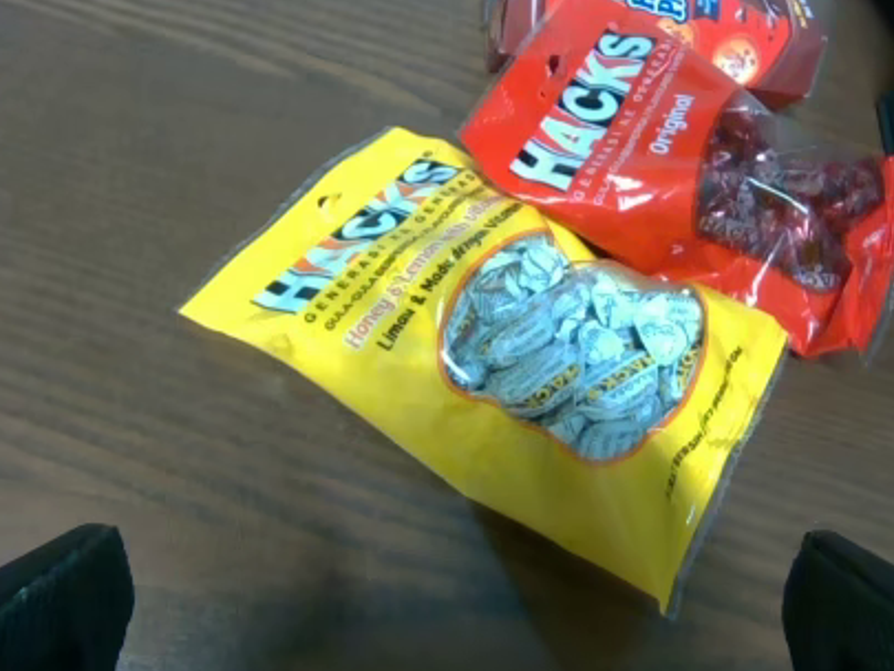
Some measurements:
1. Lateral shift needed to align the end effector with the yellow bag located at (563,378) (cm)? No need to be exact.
Right by 3 cm.
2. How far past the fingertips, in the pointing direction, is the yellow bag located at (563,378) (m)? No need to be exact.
~0.09 m.
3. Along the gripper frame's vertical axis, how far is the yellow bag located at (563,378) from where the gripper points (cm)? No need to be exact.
Down by 3 cm.
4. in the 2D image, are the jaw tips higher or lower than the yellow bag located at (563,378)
Lower.
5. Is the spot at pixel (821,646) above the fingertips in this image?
No.
